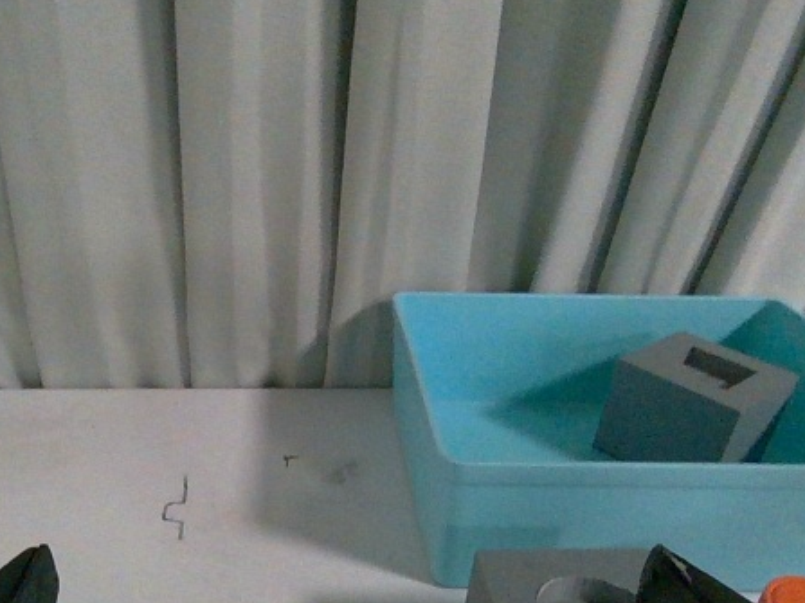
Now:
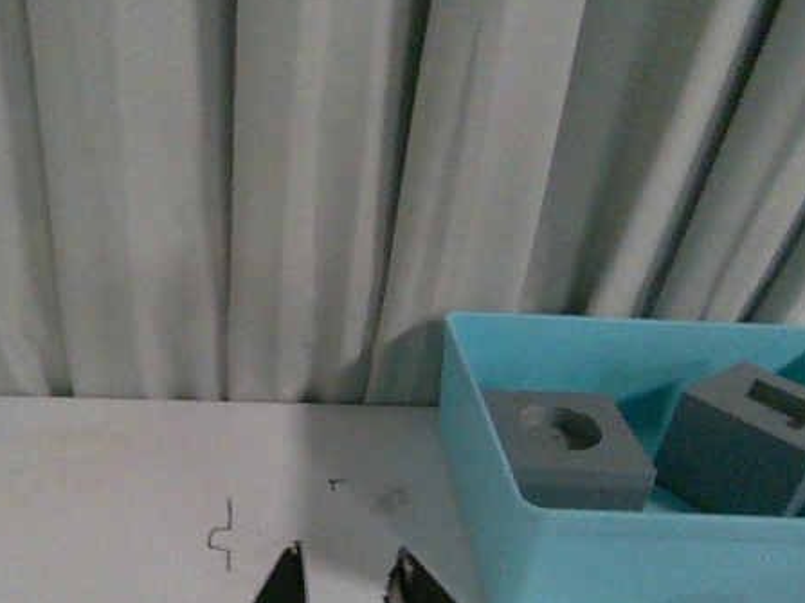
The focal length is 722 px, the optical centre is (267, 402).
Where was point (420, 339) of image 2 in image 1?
[372, 321]
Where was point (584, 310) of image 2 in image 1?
[529, 287]
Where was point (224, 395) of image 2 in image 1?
[188, 382]
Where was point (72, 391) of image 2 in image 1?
[42, 382]
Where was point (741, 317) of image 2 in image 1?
[683, 290]
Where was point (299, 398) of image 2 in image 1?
[261, 383]
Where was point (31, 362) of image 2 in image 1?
[1, 356]
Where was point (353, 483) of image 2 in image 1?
[307, 459]
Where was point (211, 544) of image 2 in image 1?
[165, 516]
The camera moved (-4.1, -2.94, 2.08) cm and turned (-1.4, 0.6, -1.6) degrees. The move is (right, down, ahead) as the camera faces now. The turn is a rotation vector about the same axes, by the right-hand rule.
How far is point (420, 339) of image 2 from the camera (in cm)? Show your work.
Match in image 1: (372, 321)
Lens distortion: small
With the camera's turn undone = (372, 321) rotated by (1.4, -0.6, 1.6) degrees = (367, 306)
Parallax in x = 367 - 420 = -53 px
Pixels from centre = 367 - 267 = 100 px
Depth = (focal length * move right - pixels from centre * move ahead) / parallax = (722 * (-4.1) - 100 * 2.08) / (-53) = (-2960.2 - 208) / (-53) = -3168.2 / (-53) = 59.8 cm
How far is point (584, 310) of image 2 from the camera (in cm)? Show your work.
Match in image 1: (529, 287)
Lens distortion: small
With the camera's turn undone = (529, 287) rotated by (1.4, -0.6, 1.6) degrees = (525, 277)
Parallax in x = 525 - 584 = -59 px
Pixels from centre = 525 - 267 = 258 px
Depth = (focal length * move right - pixels from centre * move ahead) / parallax = (722 * (-4.1) - 258 * 2.08) / (-59) = (-2960.2 - 536.64) / (-59) = -3496.84 / (-59) = 59.3 cm
